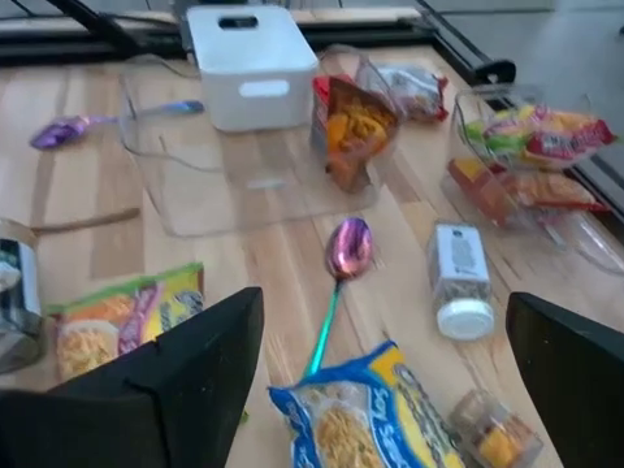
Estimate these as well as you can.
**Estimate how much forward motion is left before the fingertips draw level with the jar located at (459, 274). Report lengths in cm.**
Looks like 22.8 centimetres.

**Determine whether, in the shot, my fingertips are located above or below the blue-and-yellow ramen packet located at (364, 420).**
The fingertips appear above the blue-and-yellow ramen packet located at (364, 420) in the shot.

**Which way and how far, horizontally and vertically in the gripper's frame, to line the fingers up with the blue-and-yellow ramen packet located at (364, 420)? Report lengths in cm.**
Move 0.2 centimetres left and 14.4 centimetres down.

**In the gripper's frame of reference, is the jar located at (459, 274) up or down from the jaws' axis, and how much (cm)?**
It's 10.1 centimetres down.

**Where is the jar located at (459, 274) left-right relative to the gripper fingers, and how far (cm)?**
8.2 centimetres right, more or less.

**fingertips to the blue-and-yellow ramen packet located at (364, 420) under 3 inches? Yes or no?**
No

